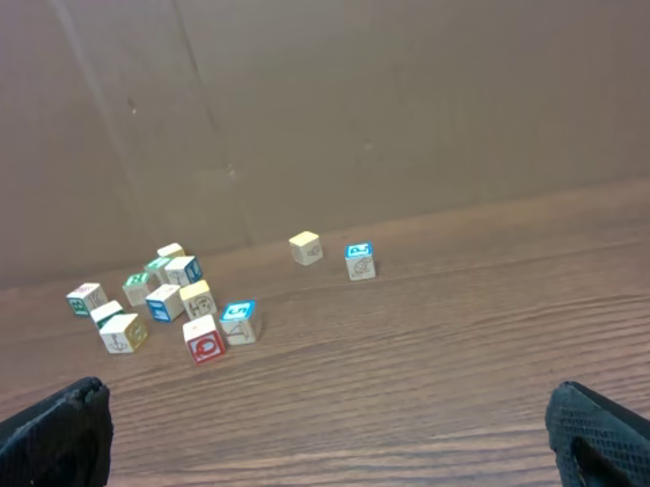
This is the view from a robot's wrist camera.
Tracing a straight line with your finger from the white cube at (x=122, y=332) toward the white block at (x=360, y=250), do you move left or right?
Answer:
right
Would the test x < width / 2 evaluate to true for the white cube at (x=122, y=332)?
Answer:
yes
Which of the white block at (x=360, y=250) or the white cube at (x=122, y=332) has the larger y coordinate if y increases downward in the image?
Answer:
the white cube
